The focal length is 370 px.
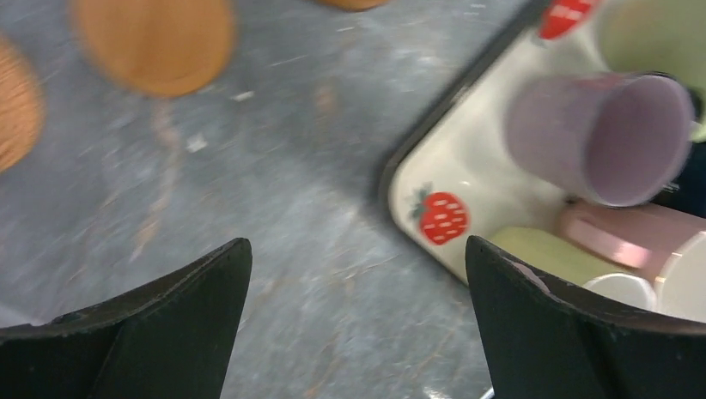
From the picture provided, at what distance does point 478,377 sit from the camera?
0.39 m

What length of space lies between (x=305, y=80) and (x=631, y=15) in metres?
0.25

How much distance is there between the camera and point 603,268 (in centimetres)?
23.5

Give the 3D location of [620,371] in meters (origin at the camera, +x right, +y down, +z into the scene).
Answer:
(0.044, 0.028, 0.060)

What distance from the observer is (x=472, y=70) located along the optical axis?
0.28 m

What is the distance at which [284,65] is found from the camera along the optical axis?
259mm

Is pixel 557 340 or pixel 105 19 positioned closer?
pixel 557 340

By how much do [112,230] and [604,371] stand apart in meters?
0.30

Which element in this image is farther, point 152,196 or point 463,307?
point 463,307

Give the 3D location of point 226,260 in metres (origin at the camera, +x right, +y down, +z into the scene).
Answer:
(-0.041, 0.020, 0.122)

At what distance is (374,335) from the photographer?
348mm

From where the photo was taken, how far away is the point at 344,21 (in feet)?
0.85

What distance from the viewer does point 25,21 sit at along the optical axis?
223 mm

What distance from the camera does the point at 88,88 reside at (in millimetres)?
240

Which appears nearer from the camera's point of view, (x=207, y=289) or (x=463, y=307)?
(x=207, y=289)

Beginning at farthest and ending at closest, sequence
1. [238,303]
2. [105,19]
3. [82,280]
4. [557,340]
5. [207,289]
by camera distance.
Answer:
[82,280]
[105,19]
[238,303]
[207,289]
[557,340]

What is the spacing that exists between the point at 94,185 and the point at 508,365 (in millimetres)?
277

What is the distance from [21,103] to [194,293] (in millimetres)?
229

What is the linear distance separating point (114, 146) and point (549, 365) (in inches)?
10.95

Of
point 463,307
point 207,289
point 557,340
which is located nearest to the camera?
point 557,340

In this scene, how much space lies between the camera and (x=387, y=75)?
0.28m

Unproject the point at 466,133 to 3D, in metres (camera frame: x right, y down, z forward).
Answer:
(0.092, -0.054, 0.298)

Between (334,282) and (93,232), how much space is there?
18.5 centimetres
